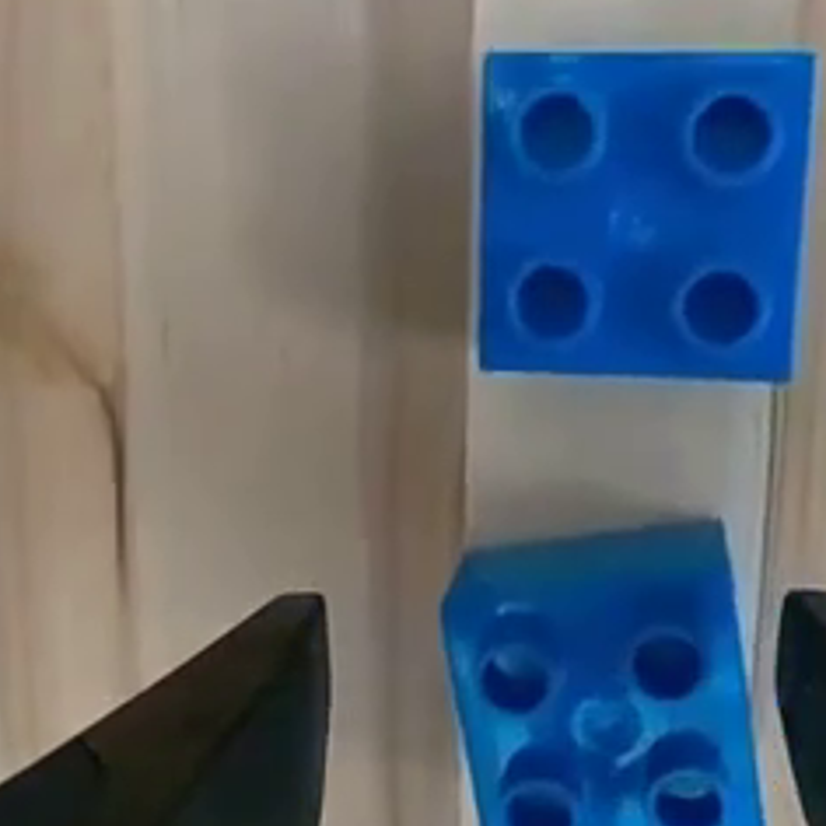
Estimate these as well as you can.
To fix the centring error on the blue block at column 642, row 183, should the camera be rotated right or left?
Right

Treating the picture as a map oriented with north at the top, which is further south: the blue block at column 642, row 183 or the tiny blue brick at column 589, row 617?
The tiny blue brick

